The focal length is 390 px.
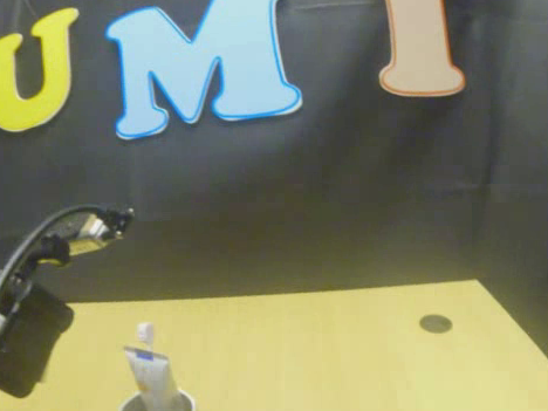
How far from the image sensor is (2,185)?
2.389 feet

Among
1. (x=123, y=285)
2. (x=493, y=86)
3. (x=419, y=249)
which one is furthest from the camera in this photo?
(x=123, y=285)

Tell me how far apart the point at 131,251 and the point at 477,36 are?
79.5 centimetres

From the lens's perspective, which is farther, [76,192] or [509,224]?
[76,192]

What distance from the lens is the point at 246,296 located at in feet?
2.316

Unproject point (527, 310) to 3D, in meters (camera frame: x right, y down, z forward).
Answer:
(0.488, 0.203, 0.572)

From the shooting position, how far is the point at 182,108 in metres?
0.647

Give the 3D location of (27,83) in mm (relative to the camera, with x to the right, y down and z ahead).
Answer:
(-550, -349, 680)

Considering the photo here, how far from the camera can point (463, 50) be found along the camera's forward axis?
1.744ft

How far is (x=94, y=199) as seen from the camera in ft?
2.338

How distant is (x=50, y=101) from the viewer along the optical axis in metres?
0.682

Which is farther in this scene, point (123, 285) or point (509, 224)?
point (123, 285)

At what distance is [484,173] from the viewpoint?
0.582 m

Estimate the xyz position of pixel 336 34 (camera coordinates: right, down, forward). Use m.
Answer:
(0.099, -0.332, 0.566)

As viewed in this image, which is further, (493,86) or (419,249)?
(419,249)

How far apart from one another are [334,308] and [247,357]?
19.5 cm

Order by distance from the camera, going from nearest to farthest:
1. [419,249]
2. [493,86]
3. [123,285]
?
[493,86], [419,249], [123,285]

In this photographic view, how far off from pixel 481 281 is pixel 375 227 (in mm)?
249

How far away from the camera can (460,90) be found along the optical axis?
0.553 m

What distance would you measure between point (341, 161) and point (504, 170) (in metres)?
0.284

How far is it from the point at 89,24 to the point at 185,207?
20.05 inches

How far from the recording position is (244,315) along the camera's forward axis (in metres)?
0.622

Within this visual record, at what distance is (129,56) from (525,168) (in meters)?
0.743
